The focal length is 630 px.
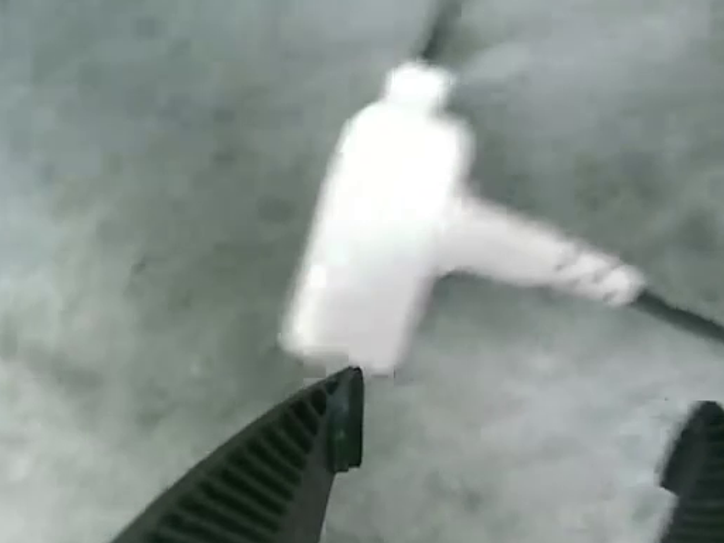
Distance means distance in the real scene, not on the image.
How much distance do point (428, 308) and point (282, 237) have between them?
36 millimetres

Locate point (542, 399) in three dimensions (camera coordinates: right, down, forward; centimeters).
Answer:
(4.2, 3.0, 14.6)

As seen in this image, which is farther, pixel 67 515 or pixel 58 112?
pixel 67 515

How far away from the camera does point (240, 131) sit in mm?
140

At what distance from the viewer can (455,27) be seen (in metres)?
0.127

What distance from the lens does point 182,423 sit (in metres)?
0.163

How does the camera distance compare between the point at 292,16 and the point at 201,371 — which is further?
the point at 201,371

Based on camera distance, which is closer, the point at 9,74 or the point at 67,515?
the point at 9,74

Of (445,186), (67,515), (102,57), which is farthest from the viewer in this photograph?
(67,515)

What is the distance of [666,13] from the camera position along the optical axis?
0.120 meters

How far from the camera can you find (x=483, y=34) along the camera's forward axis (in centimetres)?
12.6

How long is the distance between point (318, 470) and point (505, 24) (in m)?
0.091

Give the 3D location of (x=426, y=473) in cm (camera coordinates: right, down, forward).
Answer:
(1.6, 5.0, 15.6)

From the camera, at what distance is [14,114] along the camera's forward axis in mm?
147

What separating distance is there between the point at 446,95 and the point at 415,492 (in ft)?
0.314

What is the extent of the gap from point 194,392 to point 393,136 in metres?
0.084

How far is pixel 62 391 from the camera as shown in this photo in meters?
0.166

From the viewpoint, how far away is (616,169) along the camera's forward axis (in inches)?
5.07

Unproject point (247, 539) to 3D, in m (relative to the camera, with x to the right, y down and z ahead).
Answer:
(-0.015, 0.036, 0.085)

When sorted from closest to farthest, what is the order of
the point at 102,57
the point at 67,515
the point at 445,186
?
the point at 445,186 → the point at 102,57 → the point at 67,515

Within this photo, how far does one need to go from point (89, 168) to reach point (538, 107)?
99 millimetres

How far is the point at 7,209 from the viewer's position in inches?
6.07
